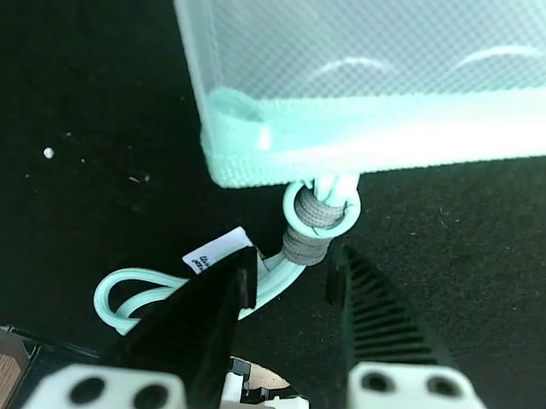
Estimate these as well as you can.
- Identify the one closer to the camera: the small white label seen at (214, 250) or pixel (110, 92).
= pixel (110, 92)
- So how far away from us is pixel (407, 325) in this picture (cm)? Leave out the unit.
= 9.2
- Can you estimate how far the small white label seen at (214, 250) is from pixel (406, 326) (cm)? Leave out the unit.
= 8.9
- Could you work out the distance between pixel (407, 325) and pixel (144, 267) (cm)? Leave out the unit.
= 11.8
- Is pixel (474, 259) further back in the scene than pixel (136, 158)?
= yes
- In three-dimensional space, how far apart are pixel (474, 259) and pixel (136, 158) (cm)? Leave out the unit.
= 13.4
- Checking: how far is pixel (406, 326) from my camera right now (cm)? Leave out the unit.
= 9.1
